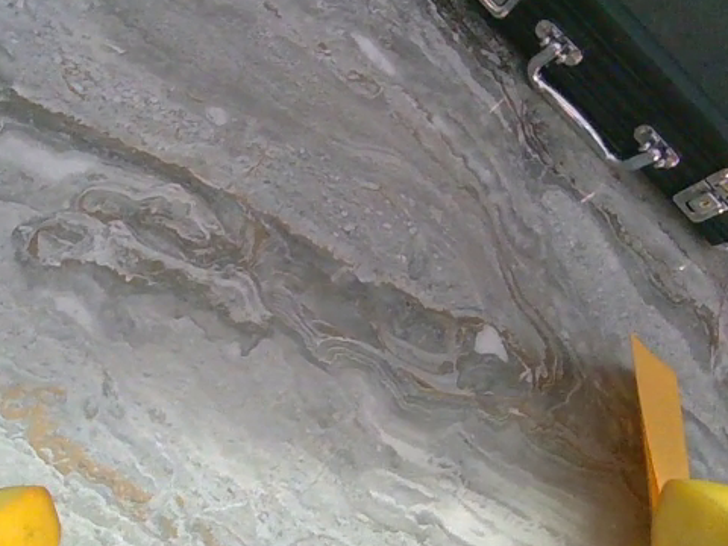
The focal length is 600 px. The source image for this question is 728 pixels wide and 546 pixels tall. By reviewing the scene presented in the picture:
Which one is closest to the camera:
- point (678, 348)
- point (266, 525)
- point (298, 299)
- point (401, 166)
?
point (266, 525)

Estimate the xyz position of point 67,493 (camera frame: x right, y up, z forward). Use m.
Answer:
(-0.103, -0.077, 0.199)

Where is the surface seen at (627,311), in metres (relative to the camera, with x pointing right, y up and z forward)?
(0.165, -0.025, 0.378)

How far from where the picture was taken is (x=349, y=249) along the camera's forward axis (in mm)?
294

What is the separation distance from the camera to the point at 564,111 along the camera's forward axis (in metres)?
0.417

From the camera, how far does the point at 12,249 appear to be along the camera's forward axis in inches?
8.63

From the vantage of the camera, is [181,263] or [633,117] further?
[633,117]

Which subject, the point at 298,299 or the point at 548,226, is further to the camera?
the point at 548,226

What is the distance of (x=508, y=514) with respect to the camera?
283 millimetres

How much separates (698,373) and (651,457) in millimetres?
109

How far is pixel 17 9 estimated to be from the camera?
255 millimetres

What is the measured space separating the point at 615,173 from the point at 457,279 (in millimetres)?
182

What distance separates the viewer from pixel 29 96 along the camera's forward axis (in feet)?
0.799

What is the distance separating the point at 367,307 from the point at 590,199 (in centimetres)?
20.0

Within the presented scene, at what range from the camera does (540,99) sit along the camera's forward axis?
0.415 m

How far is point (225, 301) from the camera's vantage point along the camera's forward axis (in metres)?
0.253

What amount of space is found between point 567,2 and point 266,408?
306mm

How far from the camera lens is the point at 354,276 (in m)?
0.289

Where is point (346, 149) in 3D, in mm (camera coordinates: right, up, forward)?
(-9, 65, 316)

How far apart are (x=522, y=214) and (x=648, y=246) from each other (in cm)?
11.4

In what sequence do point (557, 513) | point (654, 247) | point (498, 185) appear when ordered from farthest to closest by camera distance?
point (654, 247)
point (498, 185)
point (557, 513)

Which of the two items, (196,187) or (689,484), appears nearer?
(689,484)

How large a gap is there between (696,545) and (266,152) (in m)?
0.248
